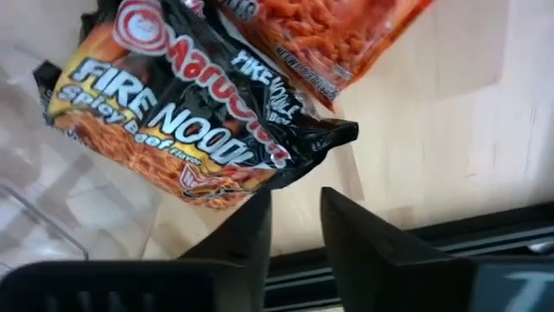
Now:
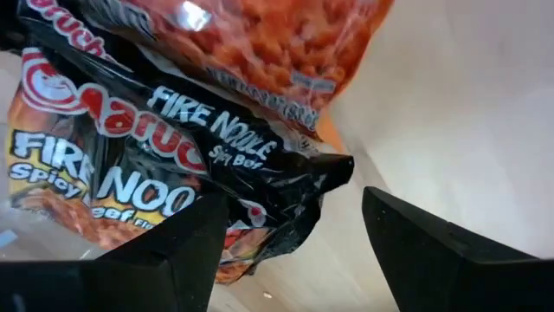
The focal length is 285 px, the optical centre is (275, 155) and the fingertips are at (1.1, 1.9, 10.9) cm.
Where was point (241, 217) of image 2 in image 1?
[266, 159]
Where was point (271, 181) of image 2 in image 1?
[297, 135]
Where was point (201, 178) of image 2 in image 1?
[240, 124]
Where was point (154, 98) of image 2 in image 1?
[238, 58]
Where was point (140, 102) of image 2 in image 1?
[219, 58]
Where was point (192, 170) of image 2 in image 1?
[237, 116]
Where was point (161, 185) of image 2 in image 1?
[205, 124]
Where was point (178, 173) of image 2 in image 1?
[223, 116]
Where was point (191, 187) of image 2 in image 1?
[229, 129]
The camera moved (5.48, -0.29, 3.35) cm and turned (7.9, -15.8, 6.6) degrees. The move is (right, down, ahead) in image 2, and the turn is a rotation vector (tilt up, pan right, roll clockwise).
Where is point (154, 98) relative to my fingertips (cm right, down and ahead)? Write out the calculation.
In image 1: (238, 58)
Lens distortion: small
Without the rotation = (238, 58) rotated by (-7.9, 15.8, -6.6) degrees = (309, 101)
Disparity in x = 309 - 154 = 155 px
Pixels from centre = 309 - 275 = 34 px
Depth = (focal length * move right - pixels from centre * move ahead) / disparity = (285 * 5.48 - 34 * 3.35) / 155 = (1561.8 - 113.9) / 155 = 1447.9 / 155 = 9.3 cm
Right of the camera = (x - centre x) * depth / focal length = (154 - 275) * 9.3 / 285 = -3.9 cm
Down from the camera = (y - centre y) * depth / focal length = (98 - 155) * 9.3 / 285 = -1.9 cm
From the fingertips = (right, down, depth) - fingertips = (-3.9, -1.9, 9.3) - (1.1, 1.9, 10.9) = (-5.0, -3.8, -1.6) cm
Between the fingers? no
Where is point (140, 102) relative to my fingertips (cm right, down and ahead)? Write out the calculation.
In image 1: (219, 58)
Lens distortion: small
Without the rotation = (219, 58) rotated by (-7.9, 15.8, -6.6) degrees = (291, 104)
Disparity in x = 291 - 140 = 151 px
Pixels from centre = 291 - 275 = 16 px
Depth = (focal length * move right - pixels from centre * move ahead) / disparity = (285 * 5.48 - 16 * 3.35) / 151 = (1561.8 - 53.6) / 151 = 1508.2 / 151 = 10.0 cm
Right of the camera = (x - centre x) * depth / focal length = (140 - 275) * 10.0 / 285 = -4.7 cm
Down from the camera = (y - centre y) * depth / focal length = (102 - 155) * 10.0 / 285 = -1.9 cm
From the fingertips = (right, down, depth) - fingertips = (-4.7, -1.9, 10.0) - (1.1, 1.9, 10.9) = (-5.8, -3.8, -0.9) cm
Between the fingers? no
